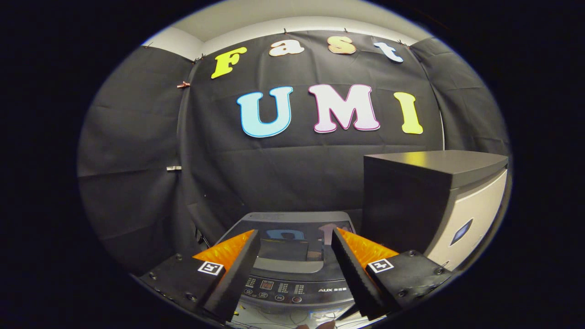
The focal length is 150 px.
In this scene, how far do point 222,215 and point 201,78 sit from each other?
983 millimetres

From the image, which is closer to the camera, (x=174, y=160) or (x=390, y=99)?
(x=390, y=99)

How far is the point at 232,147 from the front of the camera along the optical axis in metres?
0.64

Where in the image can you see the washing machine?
[292, 273]

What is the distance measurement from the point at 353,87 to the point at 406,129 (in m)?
0.34

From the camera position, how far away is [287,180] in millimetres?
637

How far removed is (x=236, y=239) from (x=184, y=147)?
0.84 meters

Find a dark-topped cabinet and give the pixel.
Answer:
(434, 192)

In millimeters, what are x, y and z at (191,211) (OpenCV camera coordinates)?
(-627, 282, 703)

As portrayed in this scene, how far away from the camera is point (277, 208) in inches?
25.92

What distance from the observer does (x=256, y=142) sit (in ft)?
2.08

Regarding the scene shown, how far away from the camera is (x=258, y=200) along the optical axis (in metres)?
0.66

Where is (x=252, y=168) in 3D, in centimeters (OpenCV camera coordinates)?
(-19.9, -0.9, 64.7)

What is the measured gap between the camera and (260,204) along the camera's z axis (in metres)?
0.67

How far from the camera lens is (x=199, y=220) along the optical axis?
2.339 ft

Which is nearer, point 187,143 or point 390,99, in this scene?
point 390,99

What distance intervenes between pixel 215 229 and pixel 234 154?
52.7 centimetres

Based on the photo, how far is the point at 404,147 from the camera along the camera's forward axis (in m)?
0.56
